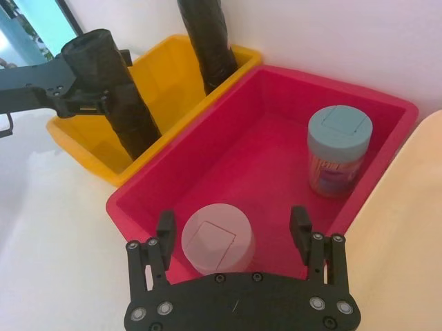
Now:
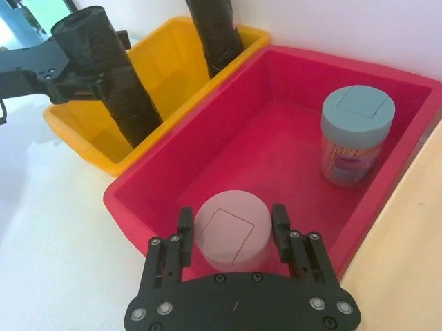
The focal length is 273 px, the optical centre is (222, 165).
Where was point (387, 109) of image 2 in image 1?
[366, 128]
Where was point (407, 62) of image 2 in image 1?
[385, 84]
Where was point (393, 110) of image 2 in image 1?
[371, 128]
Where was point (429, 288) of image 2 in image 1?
[403, 289]
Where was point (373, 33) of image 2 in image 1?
[354, 57]
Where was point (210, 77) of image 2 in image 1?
[206, 94]
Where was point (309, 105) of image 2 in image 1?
[298, 121]
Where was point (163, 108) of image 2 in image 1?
[161, 120]
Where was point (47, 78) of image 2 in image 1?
[56, 94]
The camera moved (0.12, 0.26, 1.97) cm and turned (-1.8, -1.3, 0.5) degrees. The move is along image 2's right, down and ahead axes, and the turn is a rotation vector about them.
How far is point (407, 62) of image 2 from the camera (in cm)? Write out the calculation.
In image 1: (385, 84)
Lens distortion: small
With the camera's turn undone = (385, 84) rotated by (1.8, 1.3, -0.5) degrees = (394, 72)
Disparity in x = 394 - 407 = -13 px
Pixels from centre = 394 - 222 = 172 px
Depth = (focal length * move right - pixels from centre * move ahead) / disparity = (273 * 0.12 - 172 * 1.97) / (-13) = (32.76 - 338.84) / (-13) = -306.08 / (-13) = 23.5 cm
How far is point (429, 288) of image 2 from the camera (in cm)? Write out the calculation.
In image 1: (403, 289)
Lens distortion: small
With the camera's turn undone = (403, 289) rotated by (1.8, 1.3, -0.5) degrees = (411, 279)
Disparity in x = 411 - 429 = -18 px
Pixels from centre = 411 - 222 = 189 px
Depth = (focal length * move right - pixels from centre * move ahead) / disparity = (273 * 0.12 - 189 * 1.97) / (-18) = (32.76 - 372.33) / (-18) = -339.57 / (-18) = 18.9 cm
